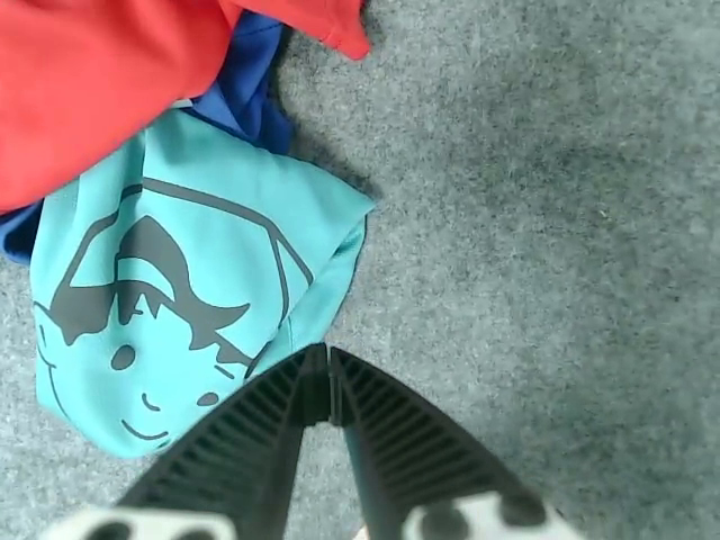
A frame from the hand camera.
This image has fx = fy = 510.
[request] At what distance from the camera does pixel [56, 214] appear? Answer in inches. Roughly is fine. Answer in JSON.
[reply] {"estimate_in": 8}
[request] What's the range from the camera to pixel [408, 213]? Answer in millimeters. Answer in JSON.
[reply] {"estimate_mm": 238}
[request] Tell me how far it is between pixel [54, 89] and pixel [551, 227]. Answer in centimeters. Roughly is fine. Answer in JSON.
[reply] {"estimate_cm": 21}
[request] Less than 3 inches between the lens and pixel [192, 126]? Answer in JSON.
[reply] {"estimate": false}
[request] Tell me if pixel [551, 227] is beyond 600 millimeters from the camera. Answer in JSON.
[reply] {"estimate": false}
